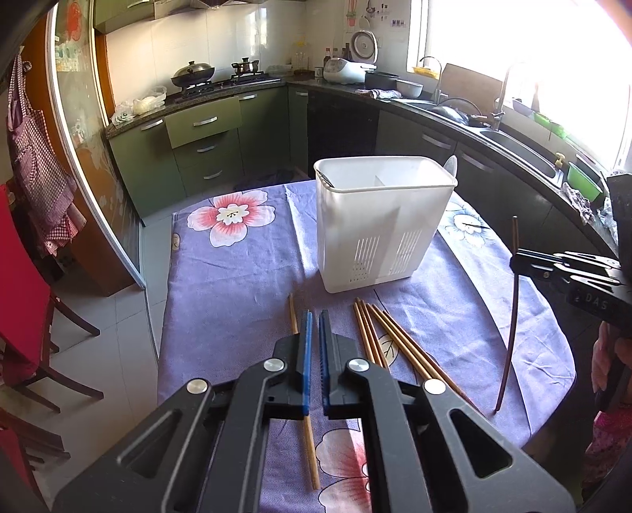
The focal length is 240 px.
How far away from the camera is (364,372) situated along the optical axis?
0.075 m

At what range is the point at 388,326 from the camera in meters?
0.277

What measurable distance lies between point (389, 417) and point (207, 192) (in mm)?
1901

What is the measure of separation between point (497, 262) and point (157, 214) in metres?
1.945

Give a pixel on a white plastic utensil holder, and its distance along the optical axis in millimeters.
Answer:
(379, 225), 230 millimeters

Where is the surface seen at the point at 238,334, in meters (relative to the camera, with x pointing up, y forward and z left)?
(-0.091, 0.271, 0.091)

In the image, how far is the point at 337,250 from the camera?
0.248 meters

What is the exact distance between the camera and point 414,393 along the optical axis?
0.071m

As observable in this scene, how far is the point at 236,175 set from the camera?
1.717m

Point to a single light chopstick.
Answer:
(310, 446)

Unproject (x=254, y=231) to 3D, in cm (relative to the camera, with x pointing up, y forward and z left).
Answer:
(4.4, 39.4, 9.9)

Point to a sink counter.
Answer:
[513,142]

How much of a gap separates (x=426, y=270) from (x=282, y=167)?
178.7 centimetres

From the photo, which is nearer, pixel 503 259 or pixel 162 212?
pixel 503 259

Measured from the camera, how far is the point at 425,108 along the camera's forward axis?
0.943 m

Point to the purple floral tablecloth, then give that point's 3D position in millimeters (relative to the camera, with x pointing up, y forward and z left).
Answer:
(236, 284), at (-36, 321, 106)

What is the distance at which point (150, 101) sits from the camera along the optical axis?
3.681ft

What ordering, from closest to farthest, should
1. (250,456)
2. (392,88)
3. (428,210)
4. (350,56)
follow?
(250,456) → (428,210) → (392,88) → (350,56)

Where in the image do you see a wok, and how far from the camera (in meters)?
(194,75), 1.127 meters

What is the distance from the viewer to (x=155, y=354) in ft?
2.977

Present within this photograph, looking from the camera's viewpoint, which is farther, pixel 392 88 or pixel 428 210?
pixel 392 88

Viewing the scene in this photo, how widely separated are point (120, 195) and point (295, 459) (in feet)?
5.496
